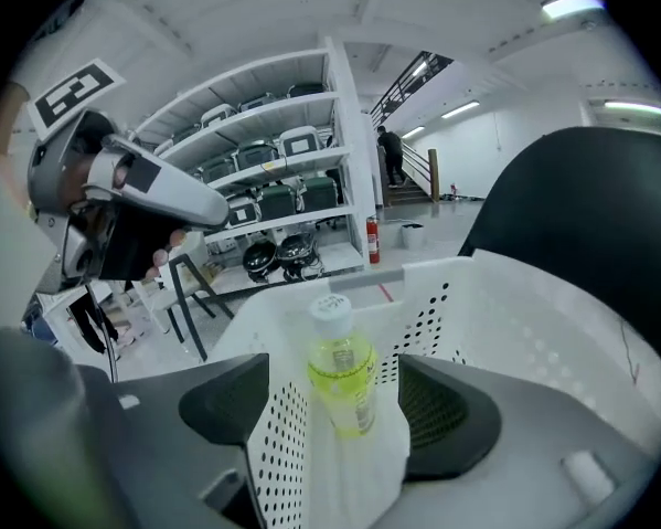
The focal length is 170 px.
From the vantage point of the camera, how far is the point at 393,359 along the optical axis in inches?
7.85

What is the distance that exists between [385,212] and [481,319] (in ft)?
11.047

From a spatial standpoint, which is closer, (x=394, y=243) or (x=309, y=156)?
(x=309, y=156)

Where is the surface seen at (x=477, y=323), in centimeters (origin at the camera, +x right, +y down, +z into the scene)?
(16.3, 6.3, 14.3)

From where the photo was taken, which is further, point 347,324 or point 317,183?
point 317,183

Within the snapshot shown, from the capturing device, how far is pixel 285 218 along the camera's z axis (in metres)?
1.207

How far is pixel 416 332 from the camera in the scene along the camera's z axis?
0.187m

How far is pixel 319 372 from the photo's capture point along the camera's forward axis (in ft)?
0.360

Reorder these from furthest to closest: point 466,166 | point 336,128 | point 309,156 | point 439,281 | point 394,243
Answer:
point 466,166, point 394,243, point 336,128, point 309,156, point 439,281

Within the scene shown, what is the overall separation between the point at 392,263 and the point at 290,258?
976mm

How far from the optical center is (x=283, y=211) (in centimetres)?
123.2

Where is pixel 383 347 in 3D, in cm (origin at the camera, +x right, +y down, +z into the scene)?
(6.7, 10.4, 19.1)

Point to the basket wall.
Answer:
(497, 306)

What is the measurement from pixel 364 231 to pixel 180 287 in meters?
1.236

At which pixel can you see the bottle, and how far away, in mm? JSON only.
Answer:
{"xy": [339, 368], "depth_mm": 105}

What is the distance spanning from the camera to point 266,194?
1.151m

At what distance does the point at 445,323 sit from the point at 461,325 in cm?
2.1

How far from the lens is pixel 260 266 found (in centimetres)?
136.3

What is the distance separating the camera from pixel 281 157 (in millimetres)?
1088
